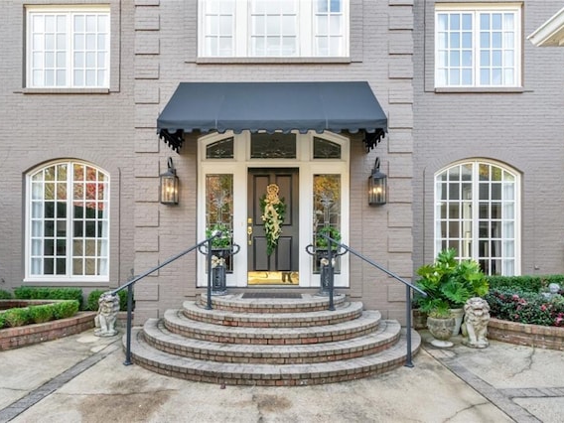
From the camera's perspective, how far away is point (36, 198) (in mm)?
7051

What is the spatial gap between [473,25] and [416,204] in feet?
12.6

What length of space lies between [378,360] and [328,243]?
1.96 m

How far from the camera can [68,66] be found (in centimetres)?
703

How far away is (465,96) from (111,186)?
24.1ft

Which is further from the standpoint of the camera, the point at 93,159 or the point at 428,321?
the point at 93,159

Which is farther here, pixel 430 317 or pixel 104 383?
pixel 430 317

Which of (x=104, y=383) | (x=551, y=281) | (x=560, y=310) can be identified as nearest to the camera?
(x=104, y=383)

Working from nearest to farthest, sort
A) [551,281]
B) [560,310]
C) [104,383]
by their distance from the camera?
1. [104,383]
2. [560,310]
3. [551,281]

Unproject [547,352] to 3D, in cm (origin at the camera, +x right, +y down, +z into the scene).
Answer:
(380, 201, 511)

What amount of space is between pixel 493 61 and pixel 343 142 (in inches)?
154

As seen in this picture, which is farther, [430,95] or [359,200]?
[430,95]

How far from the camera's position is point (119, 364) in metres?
4.57

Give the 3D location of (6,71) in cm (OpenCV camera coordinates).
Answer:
(-557, -282, 698)

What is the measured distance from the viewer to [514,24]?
723 cm

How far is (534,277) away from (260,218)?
5367mm

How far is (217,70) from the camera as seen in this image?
19.8ft

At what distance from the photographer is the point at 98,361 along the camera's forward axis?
467cm

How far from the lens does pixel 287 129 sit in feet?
16.6

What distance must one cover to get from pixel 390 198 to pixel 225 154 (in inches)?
117

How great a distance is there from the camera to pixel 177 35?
6011 mm

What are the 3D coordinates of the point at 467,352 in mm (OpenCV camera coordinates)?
(2647, 2025, 5083)

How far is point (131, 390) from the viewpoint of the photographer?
3.86 metres
